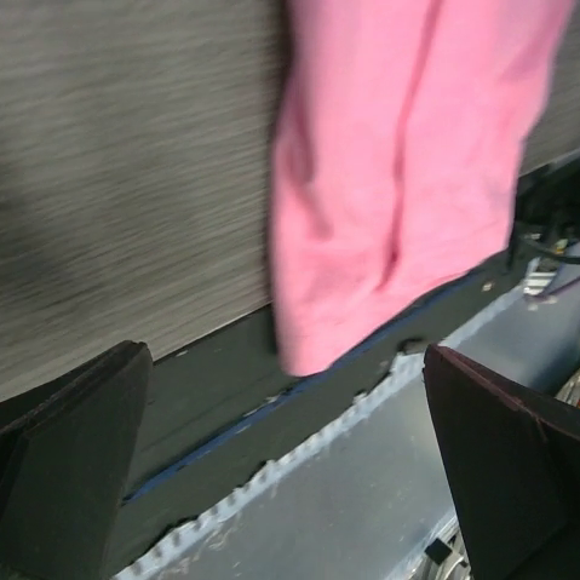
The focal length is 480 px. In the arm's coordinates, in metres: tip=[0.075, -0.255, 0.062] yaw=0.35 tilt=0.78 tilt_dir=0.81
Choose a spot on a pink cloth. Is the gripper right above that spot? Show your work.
Pink cloth: pixel (414, 97)
Where the gripper would land: (200, 289)
Offset right in the picture ~ 0.110 m
Offset up in the picture ~ 0.058 m
Picture right, in the arm's axes = (cos(yaw), sin(yaw)) = (cos(0.35), sin(0.35)) = (0.939, 0.343)
Picture up, in the arm's axes = (-sin(yaw), cos(yaw)) = (-0.343, 0.939)
Move = offset right * picture right + offset up * picture up = 0.110 * (0.939, 0.343) + 0.058 * (-0.343, 0.939) = (0.083, 0.092) m
Target = tip + move = (0.075, -0.255) + (0.083, 0.092) = (0.158, -0.163) m
Length of the move = sqrt(0.083**2 + 0.092**2) = 0.124 m
Lined up (within 0.02 m)? 0.124 >= 0.02, so no
